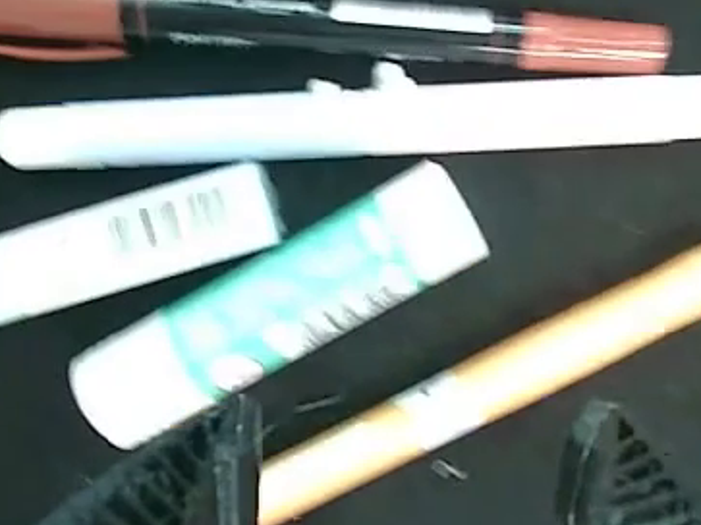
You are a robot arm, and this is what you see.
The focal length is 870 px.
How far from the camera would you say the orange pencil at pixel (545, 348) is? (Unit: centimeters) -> 17.8
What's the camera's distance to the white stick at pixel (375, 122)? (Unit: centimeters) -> 16.9
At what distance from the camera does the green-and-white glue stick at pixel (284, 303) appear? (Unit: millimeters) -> 170
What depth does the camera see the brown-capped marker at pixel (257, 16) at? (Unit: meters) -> 0.170
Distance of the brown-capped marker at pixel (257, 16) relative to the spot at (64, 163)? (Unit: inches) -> 1.9
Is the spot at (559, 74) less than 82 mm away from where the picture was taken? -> nope
